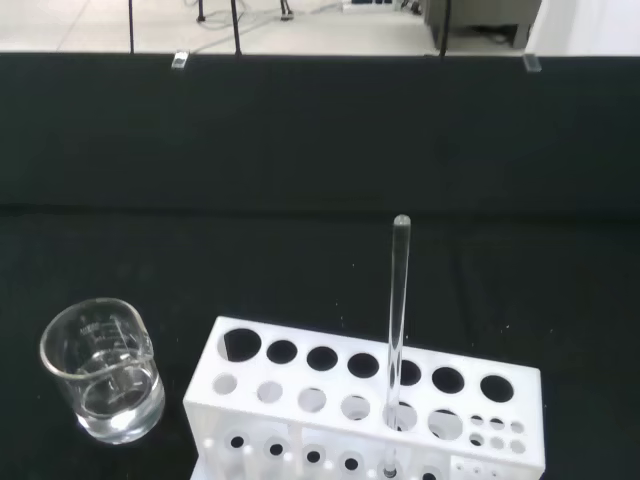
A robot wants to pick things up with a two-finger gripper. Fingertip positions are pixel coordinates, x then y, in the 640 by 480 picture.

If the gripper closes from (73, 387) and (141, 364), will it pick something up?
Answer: No

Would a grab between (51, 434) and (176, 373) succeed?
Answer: No

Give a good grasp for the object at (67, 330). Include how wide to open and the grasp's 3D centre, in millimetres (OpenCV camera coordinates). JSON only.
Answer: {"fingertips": [[36, 387], [160, 328]], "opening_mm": 89, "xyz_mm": [-159, 83, 440]}

